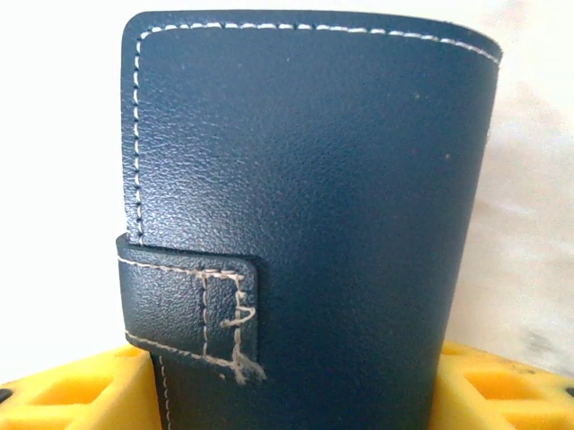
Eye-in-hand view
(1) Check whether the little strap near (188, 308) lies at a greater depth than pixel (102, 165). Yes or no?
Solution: No.
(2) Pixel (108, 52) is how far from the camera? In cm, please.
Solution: 16.9cm.
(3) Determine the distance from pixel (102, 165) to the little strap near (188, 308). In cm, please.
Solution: 13.8cm.
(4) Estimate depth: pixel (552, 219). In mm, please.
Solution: 91mm.
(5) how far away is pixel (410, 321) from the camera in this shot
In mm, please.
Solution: 64mm.
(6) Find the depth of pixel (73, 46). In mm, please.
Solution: 182mm.
